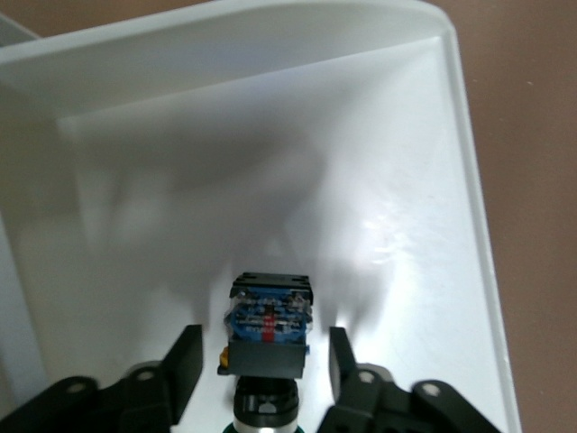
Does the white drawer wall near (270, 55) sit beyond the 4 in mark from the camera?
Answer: Yes.
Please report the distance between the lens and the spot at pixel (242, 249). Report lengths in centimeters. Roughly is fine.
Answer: 19 cm.
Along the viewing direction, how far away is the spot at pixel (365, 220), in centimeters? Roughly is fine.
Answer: 19 cm.
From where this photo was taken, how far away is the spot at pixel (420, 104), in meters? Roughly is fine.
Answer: 0.18 m.
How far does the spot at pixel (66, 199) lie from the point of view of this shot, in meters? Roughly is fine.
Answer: 0.19 m.
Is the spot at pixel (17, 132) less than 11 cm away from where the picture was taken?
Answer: No.
